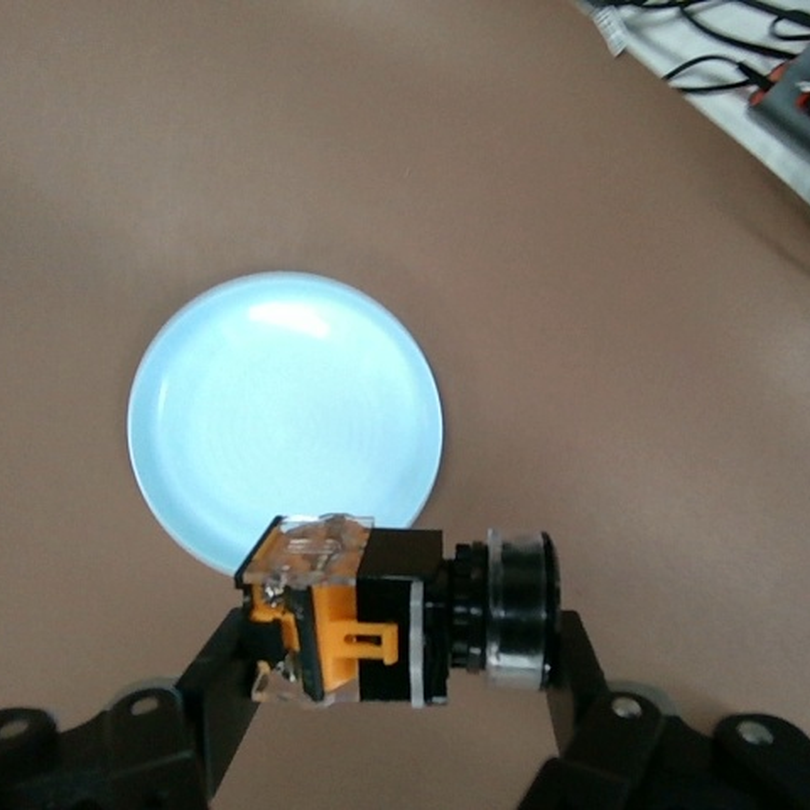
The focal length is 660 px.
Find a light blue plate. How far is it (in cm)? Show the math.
Pixel: (287, 397)
Opposite edges: (131, 453), (431, 373)
Size in pixels = sqrt((431 - 131)**2 + (453 - 373)**2) = 310 px
Real size ~ 18.5 cm
Distance = focal length * real size / size in pixels = 660 * 18.5 / 310 = 39.4 cm
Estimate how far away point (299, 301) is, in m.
0.394
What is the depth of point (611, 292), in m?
0.427
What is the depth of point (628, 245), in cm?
42.5
